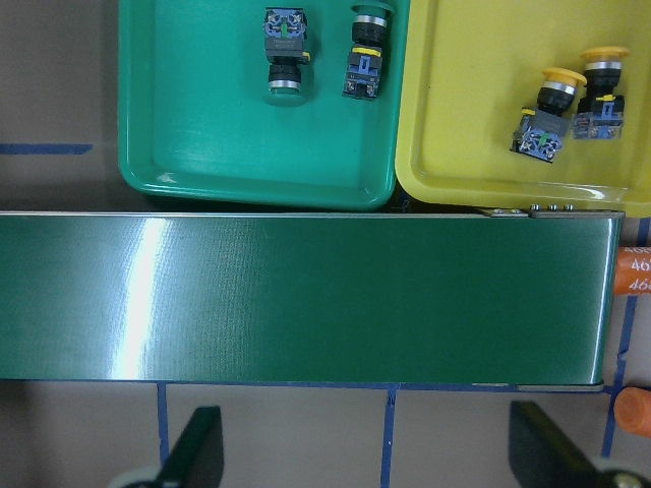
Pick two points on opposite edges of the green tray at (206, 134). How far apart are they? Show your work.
Real size ~ 25.1 cm
Edge pixels: (119, 105), (399, 105)
Apparent size = 399 - 119 = 280 px
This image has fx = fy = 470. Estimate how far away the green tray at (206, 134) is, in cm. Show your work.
Depth = focal length * real size / apparent size = 470 * 25.1 / 280 = 42.1 cm
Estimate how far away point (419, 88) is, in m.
0.418
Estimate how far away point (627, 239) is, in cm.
46.8
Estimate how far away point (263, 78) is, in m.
0.439
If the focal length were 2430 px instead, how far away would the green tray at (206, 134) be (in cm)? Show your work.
Depth = focal length * real size / apparent size = 2430 * 25.1 / 280 = 217.8 cm
